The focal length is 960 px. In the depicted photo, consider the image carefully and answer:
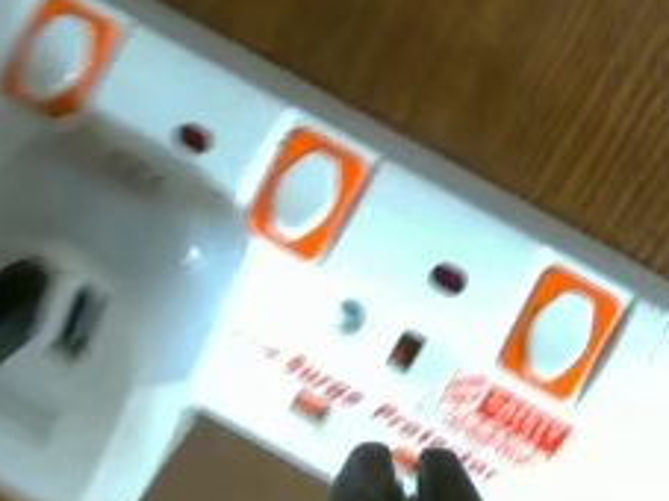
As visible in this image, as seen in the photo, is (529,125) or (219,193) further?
(529,125)

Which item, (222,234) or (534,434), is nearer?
(222,234)

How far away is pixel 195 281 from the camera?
16.5 centimetres

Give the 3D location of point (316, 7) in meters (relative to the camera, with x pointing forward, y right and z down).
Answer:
(0.195, -0.003, -0.050)

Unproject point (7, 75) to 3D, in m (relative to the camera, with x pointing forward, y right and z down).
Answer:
(0.190, -0.063, -0.035)

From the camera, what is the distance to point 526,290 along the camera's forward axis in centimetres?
17.9

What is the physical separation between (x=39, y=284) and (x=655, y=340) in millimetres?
109

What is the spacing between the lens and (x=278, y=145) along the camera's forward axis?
18.1 centimetres

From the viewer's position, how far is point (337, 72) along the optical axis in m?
0.20

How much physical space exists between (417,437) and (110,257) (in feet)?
0.24

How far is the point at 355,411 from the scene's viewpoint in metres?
0.20

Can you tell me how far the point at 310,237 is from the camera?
183mm

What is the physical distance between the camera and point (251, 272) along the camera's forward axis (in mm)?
186

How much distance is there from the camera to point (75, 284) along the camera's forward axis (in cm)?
16.1

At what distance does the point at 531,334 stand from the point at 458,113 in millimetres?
48

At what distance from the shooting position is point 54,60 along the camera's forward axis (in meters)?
0.19

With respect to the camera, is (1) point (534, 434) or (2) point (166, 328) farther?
(1) point (534, 434)

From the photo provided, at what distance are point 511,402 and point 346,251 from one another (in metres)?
0.04

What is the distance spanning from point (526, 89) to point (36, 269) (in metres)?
0.10

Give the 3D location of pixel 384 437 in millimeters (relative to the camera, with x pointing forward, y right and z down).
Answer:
(196, 11, 37)

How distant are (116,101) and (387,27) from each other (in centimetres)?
5.6
